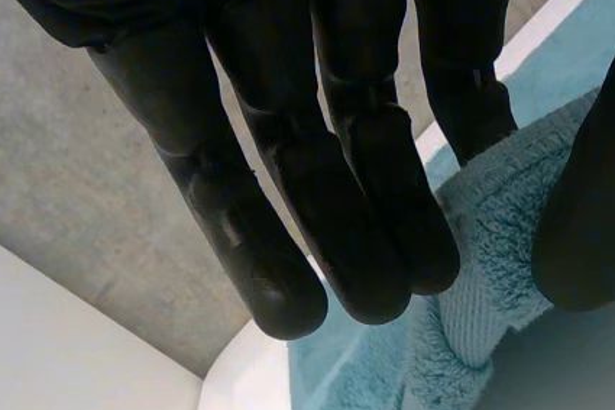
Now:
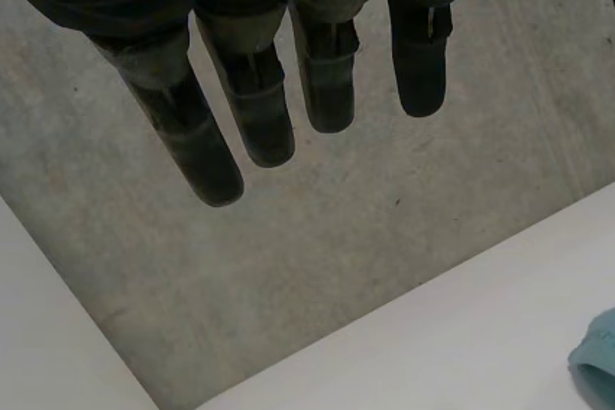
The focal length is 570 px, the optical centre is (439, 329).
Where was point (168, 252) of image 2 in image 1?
[131, 212]
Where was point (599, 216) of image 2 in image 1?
[554, 26]
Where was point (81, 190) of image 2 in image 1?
[18, 175]
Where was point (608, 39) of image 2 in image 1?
out of view
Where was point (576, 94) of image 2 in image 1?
out of view
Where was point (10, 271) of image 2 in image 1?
out of view
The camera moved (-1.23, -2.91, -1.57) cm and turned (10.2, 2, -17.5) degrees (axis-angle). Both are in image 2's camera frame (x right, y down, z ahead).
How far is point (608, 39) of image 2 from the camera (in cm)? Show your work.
Same point in image 1: out of view, so can't triangulate
Estimated depth ≈ 66.0 cm
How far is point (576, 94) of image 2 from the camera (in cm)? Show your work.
Same point in image 1: out of view, so can't triangulate
Estimated depth ≈ 67.0 cm
